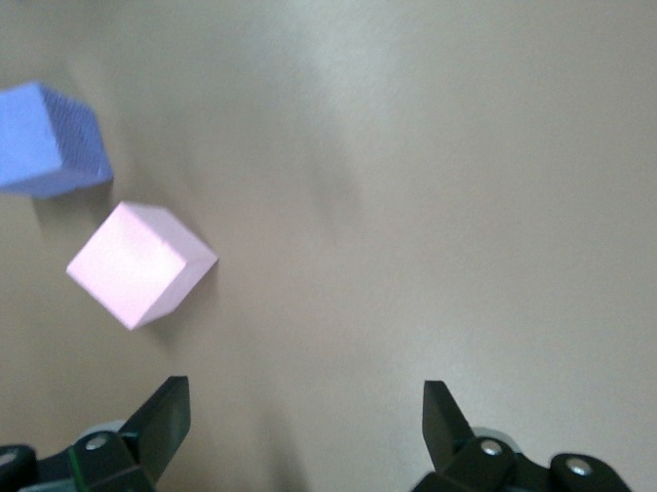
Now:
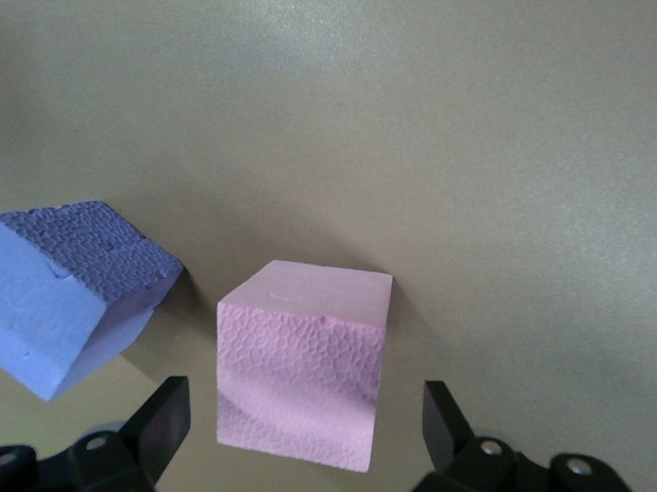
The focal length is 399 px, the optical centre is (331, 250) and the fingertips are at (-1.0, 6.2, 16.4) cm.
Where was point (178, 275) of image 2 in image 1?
[105, 180]
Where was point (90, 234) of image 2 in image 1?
[76, 126]
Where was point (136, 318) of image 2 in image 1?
[64, 185]
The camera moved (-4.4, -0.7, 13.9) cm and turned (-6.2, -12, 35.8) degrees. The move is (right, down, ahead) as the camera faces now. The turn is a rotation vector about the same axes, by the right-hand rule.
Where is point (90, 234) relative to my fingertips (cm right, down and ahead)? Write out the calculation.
In image 1: (76, 126)
Lens distortion: small
Corrected for the turn = (76, 126) rotated by (6.2, 12, -35.8) degrees = (141, 232)
Shift in x = 141 - 90 = 51 px
Pixels from centre = 141 - 331 = -190 px
Depth = (focal length · move right - pixels from centre · move ahead) / shift = (399 · (-4.4) - (-190) · 13.9) / 51 = (-1755.6 - (-2641)) / 51 = 885.4 / 51 = 17.4 cm
Right of the camera ≈ -10.7 cm
Down from the camera ≈ -0.7 cm
Offset = (right, down, depth) - fingertips = (-10.7, -0.7, 17.4) - (-1.0, 6.2, 16.4) = (-9.7, -6.9, 1.0) cm
If I closed now, would that point be between the fingertips? no
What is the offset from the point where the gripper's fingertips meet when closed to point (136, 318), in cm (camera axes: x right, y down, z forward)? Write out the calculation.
In image 1: (64, 185)
Lens distortion: small
Corrected for the turn = (64, 185) rotated by (6.2, 12, -35.8) degrees = (166, 281)
Shift in y = 281 - 318 = -37 px
Pixels from centre = 281 - 250 = 31 px
Depth = (focal length · move down - pixels from centre · move ahead) / shift = (399 · (-0.7) - 31 · 13.9) / (-37) = (-279.3 - 430.9) / (-37) = -710.2 / (-37) = 19.2 cm
Right of the camera = (x - centre x) · depth / focal length = (136 - 331) · 19.2 / 399 = -9.4 cm
Down from the camera = (y - centre y) · depth / focal length = (318 - 250) · 19.2 / 399 = 3.3 cm
Offset = (right, down, depth) - fingertips = (-9.4, 3.3, 19.2) - (-1.0, 6.2, 16.4) = (-8.4, -2.9, 2.8) cm
If I closed now, would that point be between the fingertips? no
